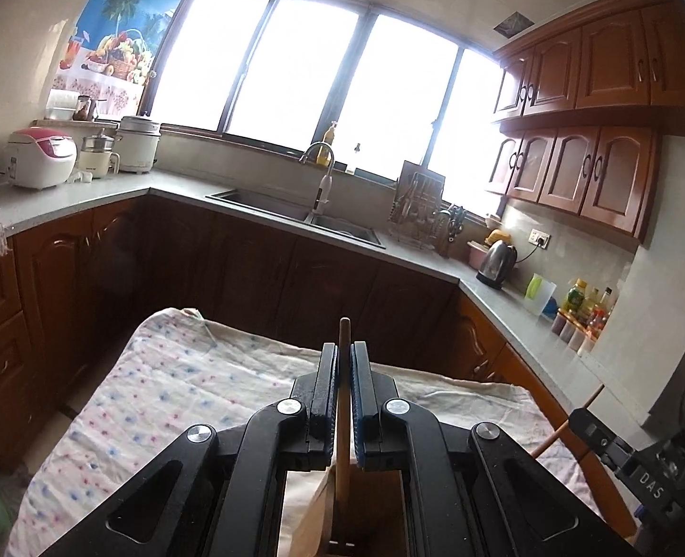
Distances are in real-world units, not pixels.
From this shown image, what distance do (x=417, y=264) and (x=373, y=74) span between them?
4.266 ft

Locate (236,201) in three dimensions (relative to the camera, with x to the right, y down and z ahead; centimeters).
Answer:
(-51.5, -37.5, 133.1)

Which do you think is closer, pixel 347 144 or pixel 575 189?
pixel 575 189

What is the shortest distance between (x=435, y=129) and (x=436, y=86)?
325mm

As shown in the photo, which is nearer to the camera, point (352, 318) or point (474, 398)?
point (474, 398)

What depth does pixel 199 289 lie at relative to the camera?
119.8 centimetres

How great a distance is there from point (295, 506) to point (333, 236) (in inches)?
39.02

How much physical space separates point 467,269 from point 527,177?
60.0 centimetres

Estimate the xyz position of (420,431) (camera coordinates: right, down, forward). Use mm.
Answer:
(21, 41, 69)

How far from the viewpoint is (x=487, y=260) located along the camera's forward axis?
4.283 ft

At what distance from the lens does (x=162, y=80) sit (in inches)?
56.80

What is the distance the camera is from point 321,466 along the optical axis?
68 mm

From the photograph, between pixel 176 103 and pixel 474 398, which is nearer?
pixel 474 398

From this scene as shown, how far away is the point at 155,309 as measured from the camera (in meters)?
1.223

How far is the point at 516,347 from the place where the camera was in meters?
0.741

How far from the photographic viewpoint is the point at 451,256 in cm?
162.5

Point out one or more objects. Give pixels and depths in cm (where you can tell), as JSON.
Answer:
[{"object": "flowered cloth", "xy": [175, 391], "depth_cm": 31.5}, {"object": "wooden utensil holder", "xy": [355, 552]}, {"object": "sink", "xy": [303, 211], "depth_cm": 149.0}]

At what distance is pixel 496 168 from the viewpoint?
5.037ft
